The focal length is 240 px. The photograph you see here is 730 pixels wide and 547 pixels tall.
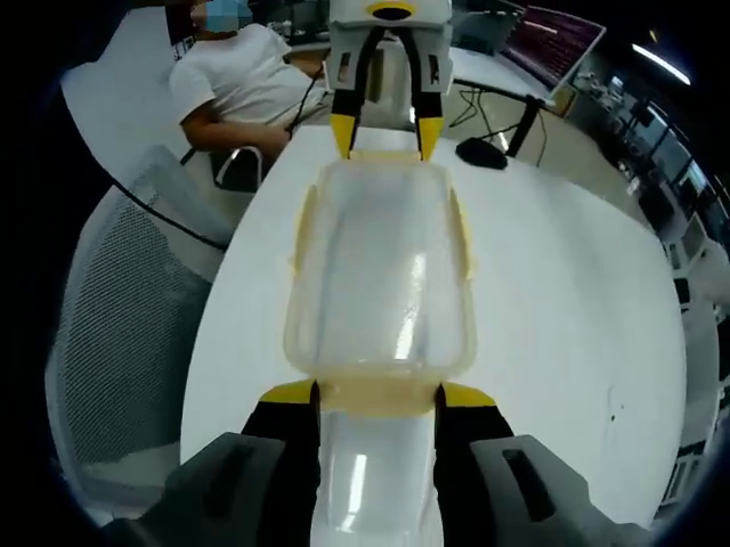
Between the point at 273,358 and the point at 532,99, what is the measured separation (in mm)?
567

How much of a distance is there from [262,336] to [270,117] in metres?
0.651

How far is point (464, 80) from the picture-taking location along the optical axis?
0.957 feet

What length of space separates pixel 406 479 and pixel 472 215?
12.97 inches

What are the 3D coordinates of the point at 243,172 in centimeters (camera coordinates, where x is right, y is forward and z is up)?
(-48.0, 73.2, 38.5)

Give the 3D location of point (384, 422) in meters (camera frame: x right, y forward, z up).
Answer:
(0.010, 0.197, -0.135)

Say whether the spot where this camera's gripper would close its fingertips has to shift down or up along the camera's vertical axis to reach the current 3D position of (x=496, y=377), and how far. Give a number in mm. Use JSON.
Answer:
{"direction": "down", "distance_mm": 51}

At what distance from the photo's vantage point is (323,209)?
0.201 meters

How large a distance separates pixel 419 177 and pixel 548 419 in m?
0.305

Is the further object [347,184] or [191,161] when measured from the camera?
[191,161]

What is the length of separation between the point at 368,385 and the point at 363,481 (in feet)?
0.494

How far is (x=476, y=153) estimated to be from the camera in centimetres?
35.6

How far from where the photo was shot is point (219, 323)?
0.229 meters

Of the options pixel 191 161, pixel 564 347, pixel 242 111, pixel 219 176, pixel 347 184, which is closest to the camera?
pixel 347 184

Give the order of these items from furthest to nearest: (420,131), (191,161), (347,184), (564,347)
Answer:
1. (191,161)
2. (564,347)
3. (347,184)
4. (420,131)

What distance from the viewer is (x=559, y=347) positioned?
23.1cm

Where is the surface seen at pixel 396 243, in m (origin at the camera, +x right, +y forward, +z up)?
(0.017, 0.191, 0.027)

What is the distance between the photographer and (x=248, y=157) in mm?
733

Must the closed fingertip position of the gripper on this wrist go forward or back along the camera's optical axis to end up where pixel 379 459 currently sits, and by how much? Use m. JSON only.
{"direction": "forward", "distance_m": 0.052}

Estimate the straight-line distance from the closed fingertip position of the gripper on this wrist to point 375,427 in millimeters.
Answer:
108

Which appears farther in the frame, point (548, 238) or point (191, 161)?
point (191, 161)

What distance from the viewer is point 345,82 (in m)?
0.142

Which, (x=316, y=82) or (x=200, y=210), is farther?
(x=316, y=82)

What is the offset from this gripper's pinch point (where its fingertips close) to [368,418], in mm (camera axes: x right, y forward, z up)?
(-17, 69, -75)

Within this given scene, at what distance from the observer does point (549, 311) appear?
0.824 feet

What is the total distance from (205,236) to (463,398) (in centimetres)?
30.9

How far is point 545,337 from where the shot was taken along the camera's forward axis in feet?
0.775
